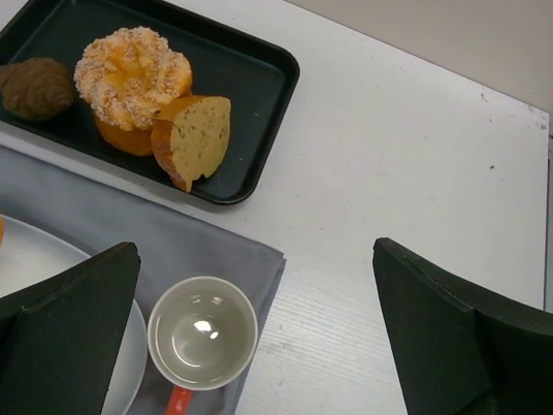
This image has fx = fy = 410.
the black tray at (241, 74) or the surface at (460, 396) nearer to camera surface at (460, 396)
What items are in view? Tray, bread and pastries, cup, plate, grey cloth, gripper fingers
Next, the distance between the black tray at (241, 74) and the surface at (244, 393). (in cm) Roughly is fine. 38
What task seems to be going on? Possibly setting or serving a meal
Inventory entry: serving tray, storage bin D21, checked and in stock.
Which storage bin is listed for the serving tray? The serving tray is listed in storage bin D21.
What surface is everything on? A worn white tabletop
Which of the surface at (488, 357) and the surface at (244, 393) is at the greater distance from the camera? surface at (244, 393)
